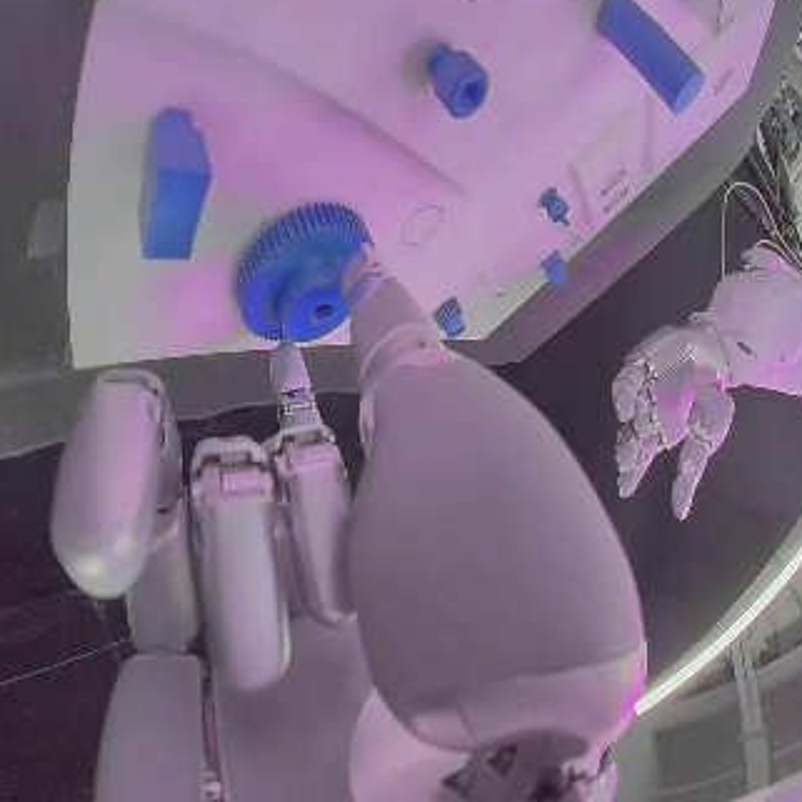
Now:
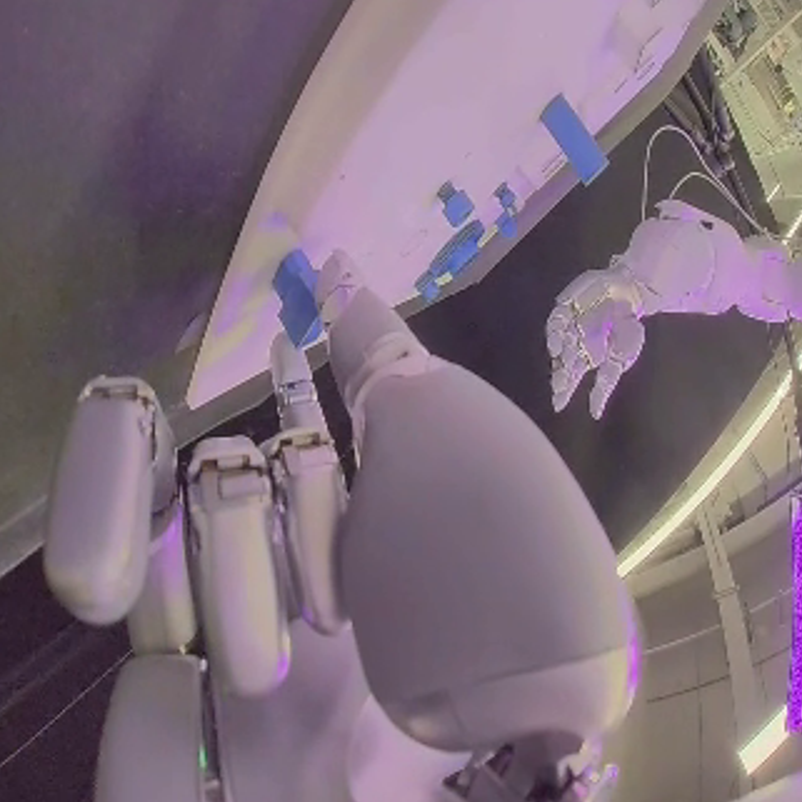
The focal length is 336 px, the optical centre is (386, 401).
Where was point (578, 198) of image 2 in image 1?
[636, 281]
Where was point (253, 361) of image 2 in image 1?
[185, 320]
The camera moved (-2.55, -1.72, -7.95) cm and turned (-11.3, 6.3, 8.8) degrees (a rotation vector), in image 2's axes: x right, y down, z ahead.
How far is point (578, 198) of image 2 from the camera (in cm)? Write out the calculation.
Same point in image 1: (636, 281)
Lens distortion: too large to triangulate
Depth by eye ~ 69.2 cm
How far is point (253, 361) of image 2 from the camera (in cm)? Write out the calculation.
Same point in image 1: (185, 320)
Lens distortion: too large to triangulate
Depth by eye ~ 19.0 cm
